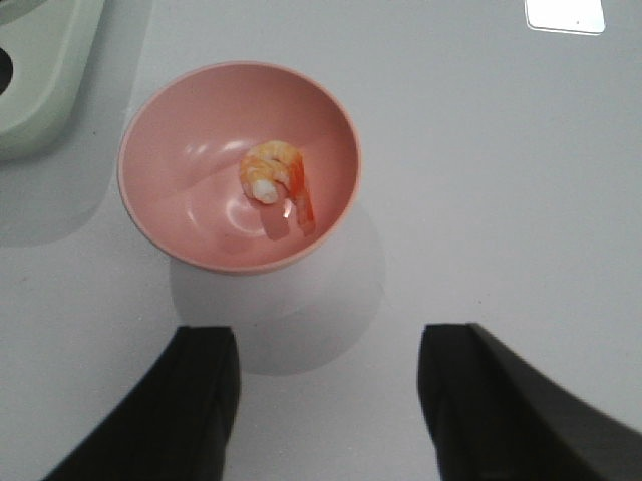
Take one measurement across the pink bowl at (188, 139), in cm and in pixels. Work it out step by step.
Actual span ≈ 13.2 cm
Opposite edges: (118, 167), (359, 167)
Span in pixels = 359 − 118 = 241 px
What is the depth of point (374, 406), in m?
0.29
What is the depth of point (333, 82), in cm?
37.3
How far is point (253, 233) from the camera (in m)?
0.31
